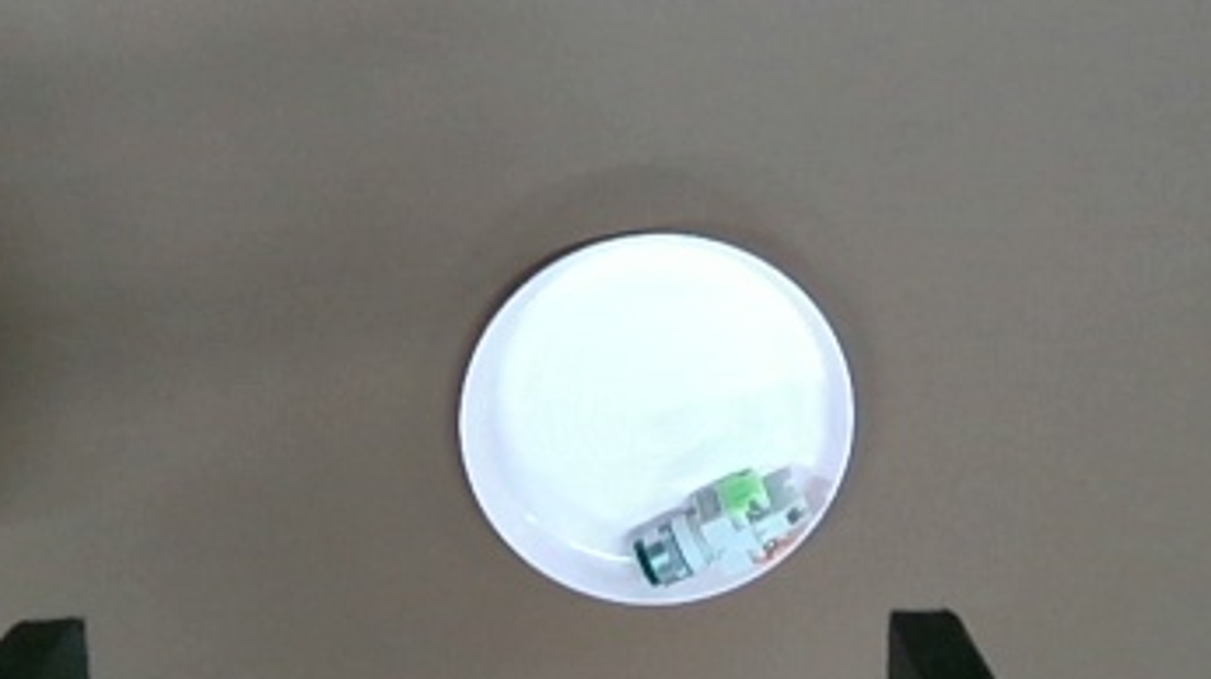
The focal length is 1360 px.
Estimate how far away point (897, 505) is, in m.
0.662
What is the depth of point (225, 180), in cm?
62.4
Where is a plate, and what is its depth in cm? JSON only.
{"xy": [659, 362], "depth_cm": 64.0}
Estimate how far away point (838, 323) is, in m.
0.643
